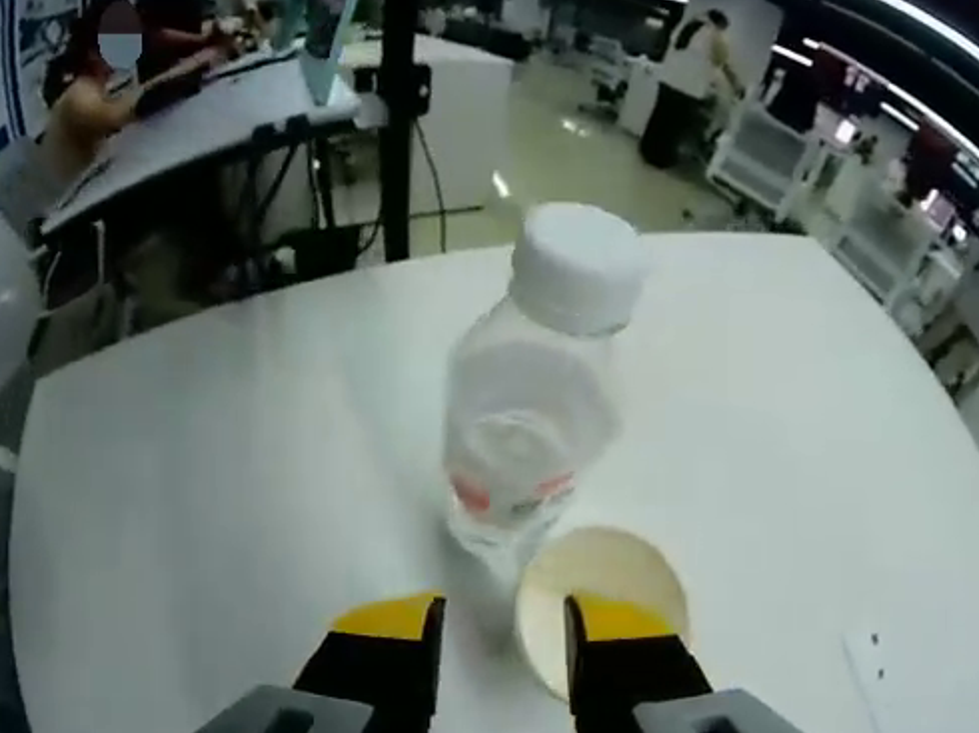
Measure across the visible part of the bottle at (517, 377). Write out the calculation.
Actual size ≈ 5.3 cm
Endpoints: (449, 365), (614, 395)
Size in pixels = √((614 - 449)² + (395 - 365)²) = 168 px
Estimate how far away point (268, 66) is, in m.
0.367
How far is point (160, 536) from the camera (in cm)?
18.9
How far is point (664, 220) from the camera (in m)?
2.105
